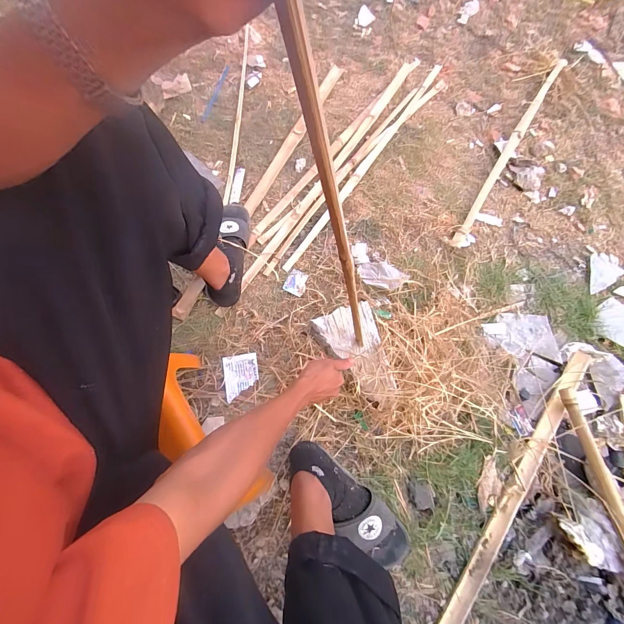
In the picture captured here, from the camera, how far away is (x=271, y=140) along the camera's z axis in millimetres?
877

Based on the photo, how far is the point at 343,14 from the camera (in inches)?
40.86

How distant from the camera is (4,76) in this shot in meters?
0.179

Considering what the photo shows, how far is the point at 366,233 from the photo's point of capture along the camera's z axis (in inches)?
31.09

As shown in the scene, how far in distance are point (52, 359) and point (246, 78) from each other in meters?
1.023

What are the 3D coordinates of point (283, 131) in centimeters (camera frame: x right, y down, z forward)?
(-8.2, -52.6, 88.8)

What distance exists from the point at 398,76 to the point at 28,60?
1.039m

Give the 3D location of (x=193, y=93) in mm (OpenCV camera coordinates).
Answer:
(-364, -670, 931)

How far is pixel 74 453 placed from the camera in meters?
0.258

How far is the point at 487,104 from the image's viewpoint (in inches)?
36.76

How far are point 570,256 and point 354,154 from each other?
628mm

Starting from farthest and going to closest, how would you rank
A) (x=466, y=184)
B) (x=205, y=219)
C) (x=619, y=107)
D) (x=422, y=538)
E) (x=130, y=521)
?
(x=619, y=107), (x=466, y=184), (x=422, y=538), (x=205, y=219), (x=130, y=521)

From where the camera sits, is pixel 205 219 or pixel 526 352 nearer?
pixel 205 219

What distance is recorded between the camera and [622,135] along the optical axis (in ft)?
3.001

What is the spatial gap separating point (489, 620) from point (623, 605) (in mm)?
253

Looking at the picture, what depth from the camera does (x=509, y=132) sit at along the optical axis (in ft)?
2.954

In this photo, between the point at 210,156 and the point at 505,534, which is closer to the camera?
the point at 505,534

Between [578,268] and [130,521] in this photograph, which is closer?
[130,521]

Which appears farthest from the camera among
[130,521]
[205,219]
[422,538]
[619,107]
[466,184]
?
[619,107]

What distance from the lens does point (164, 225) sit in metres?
0.308

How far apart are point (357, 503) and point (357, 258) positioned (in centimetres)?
52.2

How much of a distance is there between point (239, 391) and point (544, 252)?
2.765ft

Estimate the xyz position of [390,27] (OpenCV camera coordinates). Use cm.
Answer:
(26.0, -94.7, 101.1)
